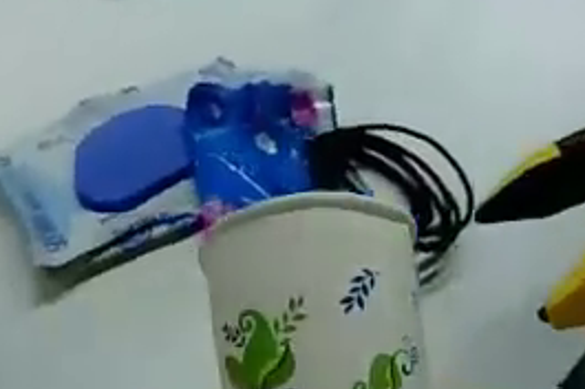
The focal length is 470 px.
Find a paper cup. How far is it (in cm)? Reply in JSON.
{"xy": [310, 275], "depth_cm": 10.8}
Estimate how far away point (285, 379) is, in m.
0.102
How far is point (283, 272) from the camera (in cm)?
10.9
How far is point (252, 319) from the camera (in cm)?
10.8
